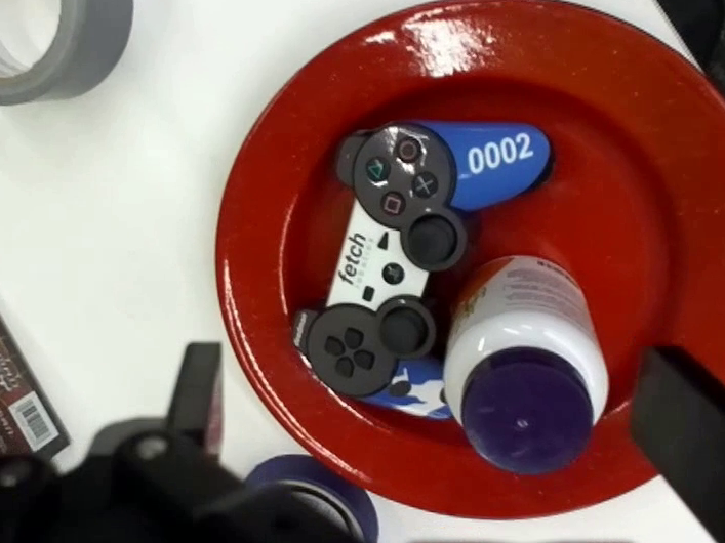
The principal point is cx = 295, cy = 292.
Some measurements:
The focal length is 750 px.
Roughly where is the game controller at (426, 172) relative to the camera, in cm? Use x right, y down, z forward for the axes and give x, y, z.
Answer: (6.0, -5.2, 33.5)
Roughly where is the bottle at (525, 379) relative to the camera, in cm? Use x right, y down, z forward for the axes and give x, y, z.
Answer: (8.7, 3.4, 28.1)
Tell me the x, y and z of the grey tape roll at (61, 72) as seen from the camera, in cm, with x right, y down, z forward.
Answer: (-11.2, -10.5, 36.4)
